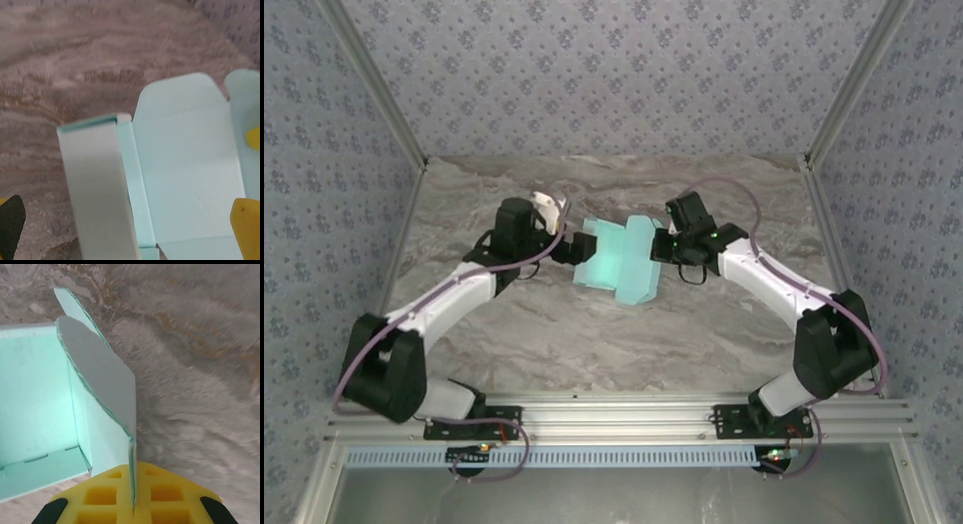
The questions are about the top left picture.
Input: What's the remaining forward stroke to the paper box at (184,157)?
Output: approximately 11.6 cm
Input: Relative to my fingertips, how far to the side is the paper box at (184,157)?
Output: 6.1 cm right
